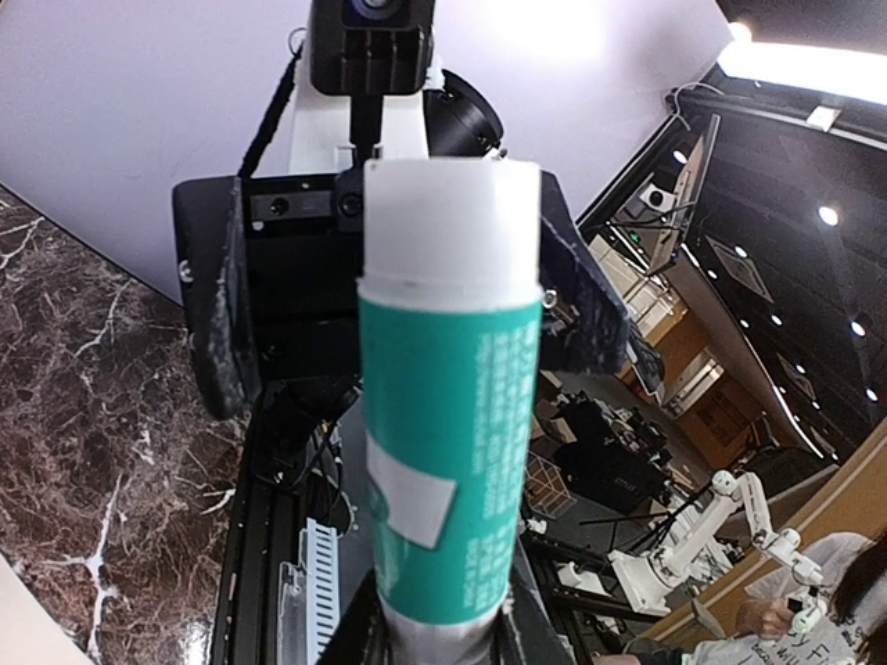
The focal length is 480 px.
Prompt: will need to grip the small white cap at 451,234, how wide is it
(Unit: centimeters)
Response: Approx. 1.9 centimeters

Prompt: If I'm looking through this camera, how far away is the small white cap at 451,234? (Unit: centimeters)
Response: Approx. 4.8 centimeters

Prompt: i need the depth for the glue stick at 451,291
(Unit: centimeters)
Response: Approx. 4.9 centimeters

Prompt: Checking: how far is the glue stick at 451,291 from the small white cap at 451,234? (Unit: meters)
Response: Approx. 0.006 meters

